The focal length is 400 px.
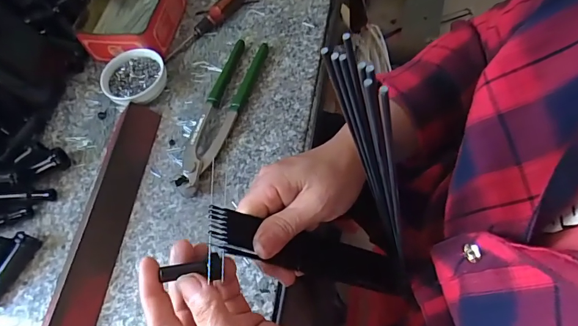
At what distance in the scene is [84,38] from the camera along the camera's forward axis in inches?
18.38

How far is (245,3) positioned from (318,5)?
3.73 inches

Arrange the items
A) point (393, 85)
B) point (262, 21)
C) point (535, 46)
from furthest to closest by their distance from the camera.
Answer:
point (262, 21), point (393, 85), point (535, 46)

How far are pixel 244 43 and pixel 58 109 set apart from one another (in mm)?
237

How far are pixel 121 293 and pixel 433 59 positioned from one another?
1.167ft

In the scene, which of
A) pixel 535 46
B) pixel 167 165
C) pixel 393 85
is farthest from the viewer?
pixel 167 165

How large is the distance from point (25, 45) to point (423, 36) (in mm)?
1264

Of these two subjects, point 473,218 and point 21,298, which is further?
point 21,298

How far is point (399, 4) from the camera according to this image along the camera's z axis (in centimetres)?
158.7

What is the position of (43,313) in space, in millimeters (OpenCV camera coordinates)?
(-221, 135, 355)

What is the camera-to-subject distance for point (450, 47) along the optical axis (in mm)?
373

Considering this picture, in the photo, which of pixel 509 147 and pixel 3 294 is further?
pixel 3 294

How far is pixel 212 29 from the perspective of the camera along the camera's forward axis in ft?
1.65

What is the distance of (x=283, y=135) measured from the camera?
1.356 ft

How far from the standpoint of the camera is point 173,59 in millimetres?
489

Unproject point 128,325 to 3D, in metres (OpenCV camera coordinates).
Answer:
(-0.137, 0.139, 0.338)

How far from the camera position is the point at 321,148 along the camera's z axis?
31.4 centimetres

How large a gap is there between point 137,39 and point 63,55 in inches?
4.44

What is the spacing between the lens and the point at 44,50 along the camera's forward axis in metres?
0.48

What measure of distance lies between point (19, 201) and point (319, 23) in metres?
0.39

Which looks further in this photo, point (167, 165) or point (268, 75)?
point (268, 75)

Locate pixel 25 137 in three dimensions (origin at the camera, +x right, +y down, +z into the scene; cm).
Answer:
(-28.9, -2.8, 43.2)

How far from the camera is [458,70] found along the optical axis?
358 millimetres
